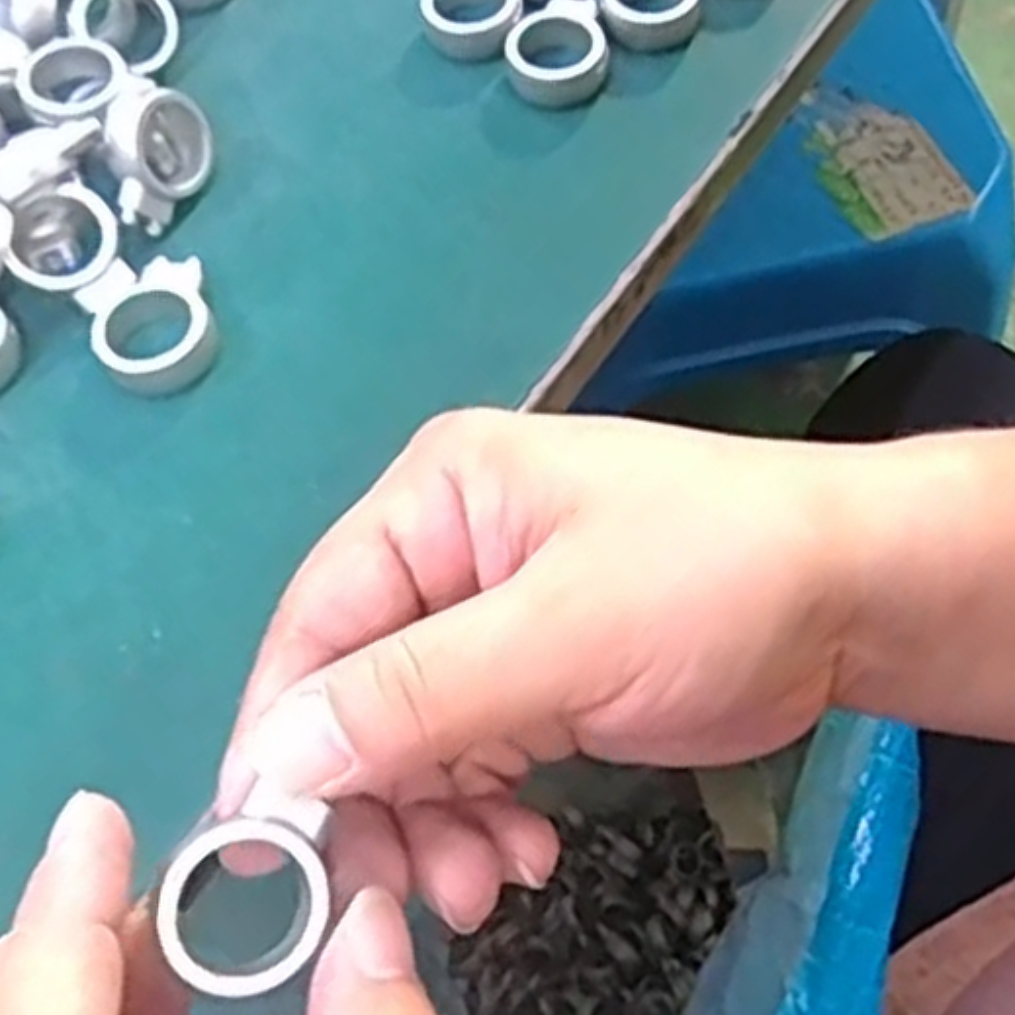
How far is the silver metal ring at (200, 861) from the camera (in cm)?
19.9
